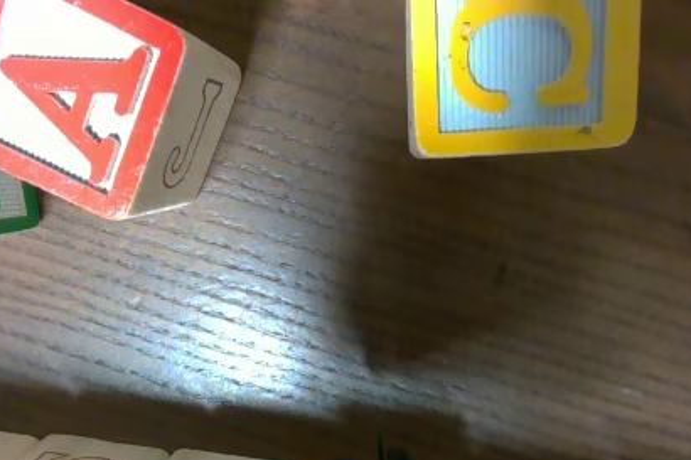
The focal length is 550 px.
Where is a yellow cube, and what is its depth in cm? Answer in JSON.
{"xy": [524, 64], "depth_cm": 7.3}
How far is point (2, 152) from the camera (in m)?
0.080
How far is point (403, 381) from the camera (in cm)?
11.7
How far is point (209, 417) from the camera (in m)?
0.122
